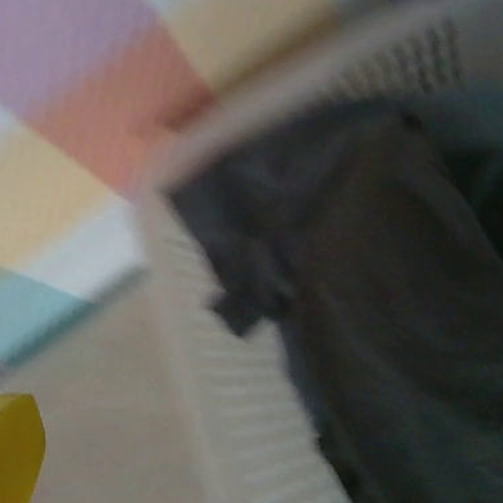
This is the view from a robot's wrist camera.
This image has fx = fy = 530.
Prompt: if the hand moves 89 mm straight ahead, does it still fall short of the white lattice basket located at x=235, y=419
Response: yes

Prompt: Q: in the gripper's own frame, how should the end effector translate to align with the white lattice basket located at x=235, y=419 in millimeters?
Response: To line the gripper up with the white lattice basket located at x=235, y=419, it should move 18 mm to the left and 130 mm down.

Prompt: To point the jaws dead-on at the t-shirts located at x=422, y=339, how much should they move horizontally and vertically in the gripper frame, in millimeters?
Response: The alignment correction needed for the t-shirts located at x=422, y=339 in the end effector's frame is 64 mm to the right and 74 mm down.

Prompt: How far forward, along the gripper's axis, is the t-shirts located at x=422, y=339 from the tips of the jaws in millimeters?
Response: Moving straight along its axis, the tool tip reaches the level of the t-shirts located at x=422, y=339 after 113 mm.

